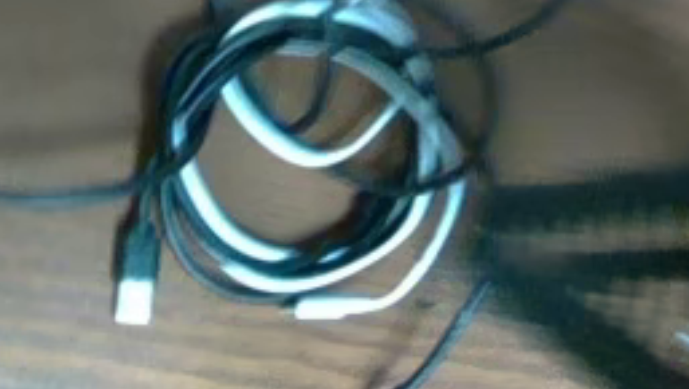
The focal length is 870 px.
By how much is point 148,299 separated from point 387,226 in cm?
10.4

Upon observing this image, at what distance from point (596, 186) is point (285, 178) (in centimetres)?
16.8

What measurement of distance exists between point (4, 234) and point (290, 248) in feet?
0.352

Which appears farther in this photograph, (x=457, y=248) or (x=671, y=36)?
(x=671, y=36)

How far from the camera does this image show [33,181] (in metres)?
0.283

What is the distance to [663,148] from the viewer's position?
456mm

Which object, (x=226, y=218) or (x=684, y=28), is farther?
(x=684, y=28)

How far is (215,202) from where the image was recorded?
1.038 ft

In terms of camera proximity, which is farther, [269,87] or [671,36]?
[671,36]

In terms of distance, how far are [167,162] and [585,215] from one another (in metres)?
0.166

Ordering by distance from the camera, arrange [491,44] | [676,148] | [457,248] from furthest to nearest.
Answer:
1. [676,148]
2. [491,44]
3. [457,248]

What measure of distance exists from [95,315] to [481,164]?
18.3 centimetres

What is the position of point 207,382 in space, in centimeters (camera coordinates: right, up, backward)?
(-4.9, -6.7, -30.9)

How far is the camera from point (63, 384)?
0.921 feet

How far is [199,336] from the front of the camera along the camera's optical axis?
12.18 inches

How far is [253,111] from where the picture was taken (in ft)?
1.072

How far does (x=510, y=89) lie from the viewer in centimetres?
40.5

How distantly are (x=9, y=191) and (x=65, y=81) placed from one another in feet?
0.142

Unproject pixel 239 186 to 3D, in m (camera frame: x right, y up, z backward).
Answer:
(-0.040, 0.003, -0.325)

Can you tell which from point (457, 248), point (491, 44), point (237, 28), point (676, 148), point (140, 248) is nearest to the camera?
point (140, 248)

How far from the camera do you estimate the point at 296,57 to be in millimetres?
345

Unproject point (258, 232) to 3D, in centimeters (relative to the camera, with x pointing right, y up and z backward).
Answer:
(-3.3, -1.4, -32.7)

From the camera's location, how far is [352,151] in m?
0.353
